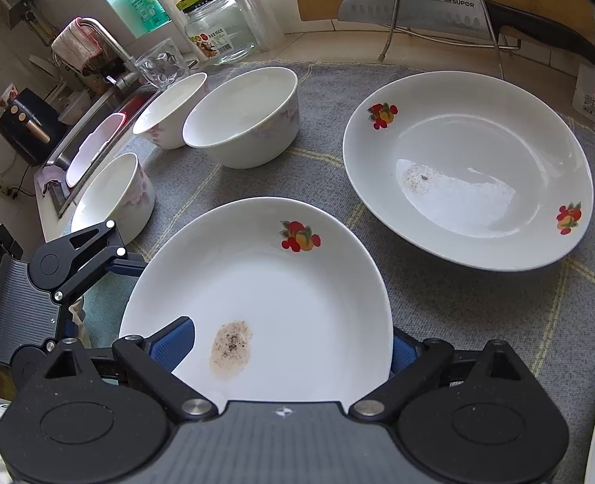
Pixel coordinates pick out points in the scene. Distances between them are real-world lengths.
Could you work out the distance between the spot at (204, 230) and the spot at (500, 96)?
Answer:
Around 26.0cm, point to point.
Could you work out the distance between the spot at (340, 70) and the spot at (484, 405)?
Answer:
Around 34.3cm, point to point.
Could you work out the distance between the spot at (85, 199) and the spot at (123, 45)?
Answer:
Around 82.7cm, point to point.
